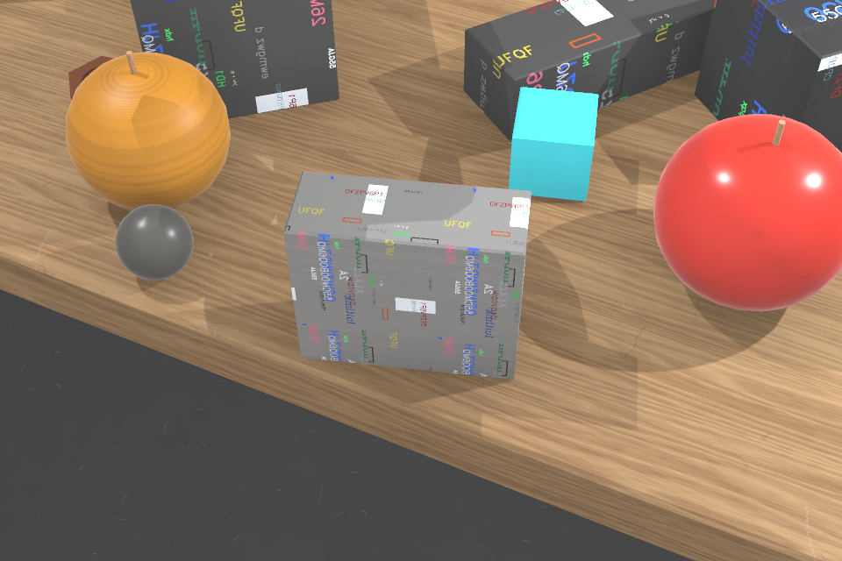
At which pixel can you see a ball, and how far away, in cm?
(153, 242), 44.1 cm

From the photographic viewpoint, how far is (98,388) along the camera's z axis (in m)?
1.249

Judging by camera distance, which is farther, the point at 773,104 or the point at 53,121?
the point at 53,121

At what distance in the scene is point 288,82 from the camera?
52.6 cm

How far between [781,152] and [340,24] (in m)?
0.263

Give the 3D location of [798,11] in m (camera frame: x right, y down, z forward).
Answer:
(0.158, -0.113, 0.464)

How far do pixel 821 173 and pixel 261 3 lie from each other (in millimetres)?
247

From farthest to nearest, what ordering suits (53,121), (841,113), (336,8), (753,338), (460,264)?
(336,8) → (53,121) → (841,113) → (753,338) → (460,264)

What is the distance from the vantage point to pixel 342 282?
0.398m

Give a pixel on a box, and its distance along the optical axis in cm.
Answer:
[408, 273], 38.9 cm

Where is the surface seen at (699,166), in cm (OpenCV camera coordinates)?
(10.4, -4.3, 41.4)

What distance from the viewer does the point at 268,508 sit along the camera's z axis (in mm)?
1145

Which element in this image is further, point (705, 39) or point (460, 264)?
point (705, 39)

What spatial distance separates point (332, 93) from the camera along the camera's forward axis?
537mm

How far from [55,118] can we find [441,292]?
0.803 feet

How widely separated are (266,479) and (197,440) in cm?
9.3

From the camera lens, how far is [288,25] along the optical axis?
0.503m

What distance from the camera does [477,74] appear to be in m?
0.523

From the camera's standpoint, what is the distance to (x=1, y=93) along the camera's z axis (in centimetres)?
54.7
